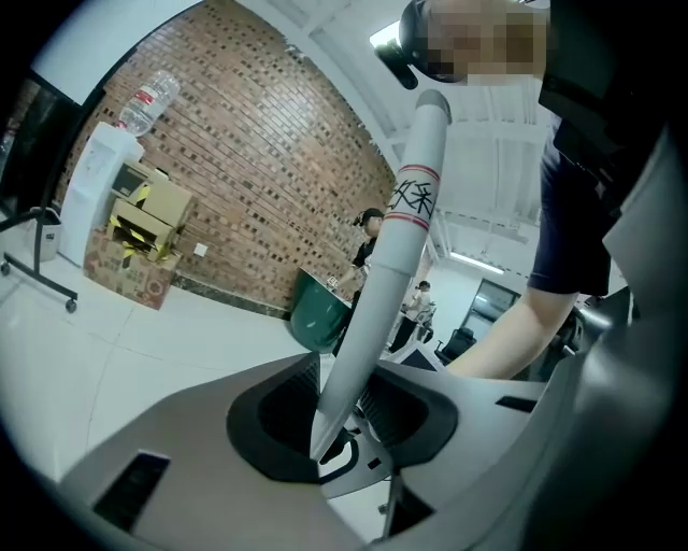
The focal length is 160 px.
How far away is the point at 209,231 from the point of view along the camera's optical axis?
1104mm

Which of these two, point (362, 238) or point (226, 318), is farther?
point (362, 238)

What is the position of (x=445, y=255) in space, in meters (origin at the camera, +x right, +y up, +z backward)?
(2.914, 0.347, -3.965)

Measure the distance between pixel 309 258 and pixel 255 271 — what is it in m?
0.597

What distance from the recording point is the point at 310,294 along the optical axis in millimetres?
1424

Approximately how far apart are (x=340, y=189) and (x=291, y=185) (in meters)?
0.578

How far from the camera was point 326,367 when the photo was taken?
1.369 metres

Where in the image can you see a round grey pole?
(404, 214)

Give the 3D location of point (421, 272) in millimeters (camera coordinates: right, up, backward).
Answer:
(2137, -116, -3908)

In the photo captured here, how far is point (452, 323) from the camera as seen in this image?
3494 millimetres

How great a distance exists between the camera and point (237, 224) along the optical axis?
122.8cm

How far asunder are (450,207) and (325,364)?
312.0 cm

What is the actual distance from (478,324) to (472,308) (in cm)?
45.4

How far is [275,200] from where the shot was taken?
136.5cm

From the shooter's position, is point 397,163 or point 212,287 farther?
point 397,163

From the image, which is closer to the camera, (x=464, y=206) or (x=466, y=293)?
(x=464, y=206)

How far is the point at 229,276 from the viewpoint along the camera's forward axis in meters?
1.328

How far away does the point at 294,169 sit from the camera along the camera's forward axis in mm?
1352
